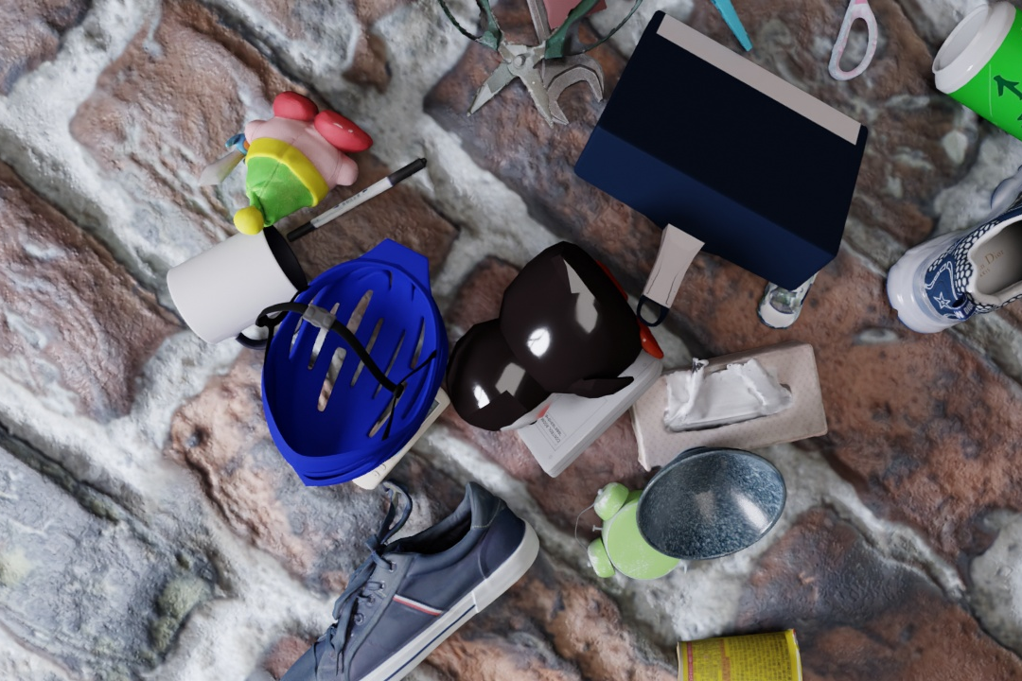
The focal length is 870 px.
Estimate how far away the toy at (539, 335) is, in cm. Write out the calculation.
Opposite edges: (464, 420), (619, 285)
Physical size ≈ 18.5 cm
Size in the image = sqrt((619 - 464)^2 + (420 - 285)^2) = 206 px
Depth = focal length * physical size / size in the image = 870 * 18.5 / 206 = 78.1 cm
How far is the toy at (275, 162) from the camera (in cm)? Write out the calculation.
Opposite edges: (237, 230), (352, 121)
Physical size ≈ 14.1 cm
Size in the image = sqrt((352 - 237)^2 + (230 - 121)^2) = 158 px
Depth = focal length * physical size / size in the image = 870 * 14.1 / 158 = 77.6 cm
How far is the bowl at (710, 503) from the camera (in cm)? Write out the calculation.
Opposite edges: (637, 504), (785, 503)
Physical size ≈ 13.6 cm
Size in the image = sqrt((785 - 637)^2 + (504 - 503)^2) = 148 px
Depth = focal length * physical size / size in the image = 870 * 13.6 / 148 = 79.9 cm
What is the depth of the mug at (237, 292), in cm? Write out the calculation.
Opposite edges: (179, 315), (294, 254)
Physical size ≈ 12.0 cm
Size in the image = sqrt((294 - 179)^2 + (315 - 254)^2) = 130 px
Depth = focal length * physical size / size in the image = 870 * 12.0 / 130 = 80.3 cm
